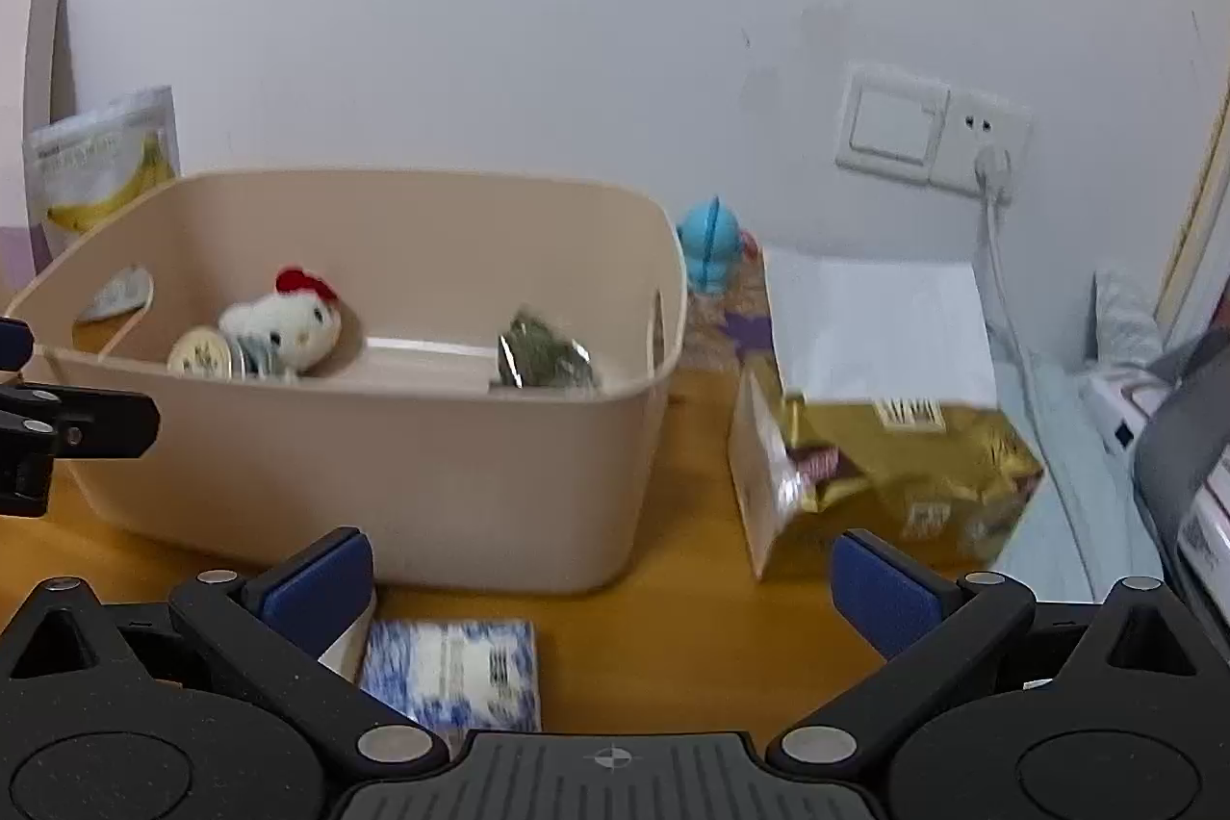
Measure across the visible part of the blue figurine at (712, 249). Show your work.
Physical size ≈ 6.7 cm
Edges: (703, 203), (722, 291)
Size in the image = √((722 − 703)² + (291 − 203)²) = 90 px
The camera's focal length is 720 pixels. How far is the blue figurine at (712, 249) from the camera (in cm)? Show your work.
Depth = focal length × physical size / size in the image = 720 × 6.7 / 90 = 53.6 cm
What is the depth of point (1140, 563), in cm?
32.3
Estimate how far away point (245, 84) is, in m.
0.567
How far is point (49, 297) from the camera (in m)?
0.258
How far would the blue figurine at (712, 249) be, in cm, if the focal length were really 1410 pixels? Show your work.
Depth = focal length × physical size / size in the image = 1410 × 6.7 / 90 = 105.0 cm
